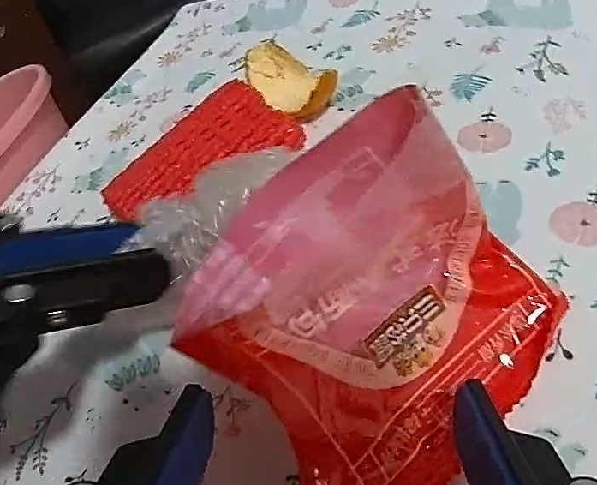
As for pixel (119, 224) and pixel (488, 413), the farther away is pixel (119, 224).
Seen from the camera, pixel (510, 259) lies at a depth of 13 centimetres.
Pixel (87, 231) appears at a camera distance of 16 centimetres.
For pixel (521, 124) versus pixel (460, 356), the deeper object is pixel (521, 124).
The distance between the camera and pixel (456, 194) comes out to 13 centimetres.
Going straight from pixel (119, 224) to pixel (488, 413) covers 13 centimetres.
